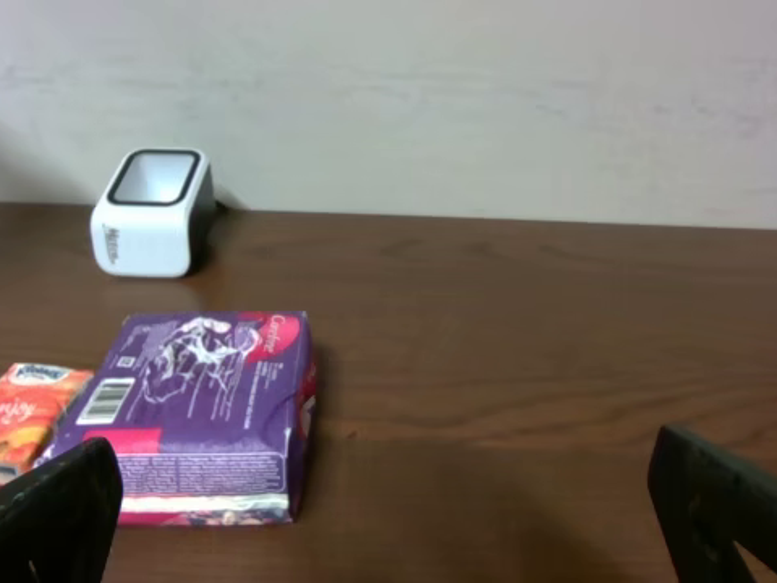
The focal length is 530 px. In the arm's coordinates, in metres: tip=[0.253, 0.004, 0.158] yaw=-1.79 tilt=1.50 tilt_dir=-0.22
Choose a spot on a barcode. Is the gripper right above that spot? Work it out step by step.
Barcode: at (101, 410)
Where the gripper would land: below the image
Gap right in the image ≈ -0.136 m
Gap up in the image ≈ 0.129 m
Image right, in the arm's axes = (cos(yaw), sin(yaw)) = (cos(-1.79), sin(-1.79)) = (-0.217, -0.976)
Image up, in the arm's axes = (-sin(yaw), cos(yaw)) = (0.976, -0.217)
Move = gap right * image right + gap up * image up = -0.136 * (-0.217, -0.976) + 0.129 * (0.976, -0.217) = (0.155, 0.105) m
Goal = tip + move = (0.253, 0.004) + (0.155, 0.105) = (0.408, 0.109) m
Distance to move = sqrt(0.155^2 + 0.105^2) = 0.187 m
Lined up (within 0.02 m)? 0.187 >= 0.02, so no
